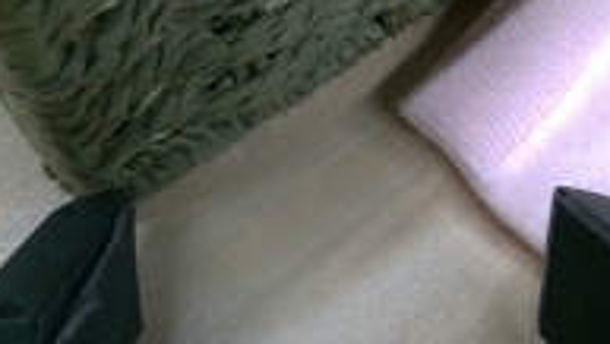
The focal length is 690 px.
Q: Which has the lower depth value, point (x=570, y=77) or point (x=118, y=127)? Answer in a sentence.
A: That would be point (x=118, y=127).
Q: Say the depth of point (x=523, y=42). Tell me briefly.
A: 116 mm or so.
Q: Point (x=472, y=121) is how far from the camera? Answer in a sentence.
A: That's 114 mm.
Q: How far does the camera sit from point (x=437, y=1)? Tell me briefly.
A: Roughly 128 mm from the viewpoint.
Q: Point (x=314, y=178) closer than 50 mm to the lens?
A: no
Q: Find the depth of point (x=323, y=58). Tell me briefly.
A: About 112 mm from the camera.
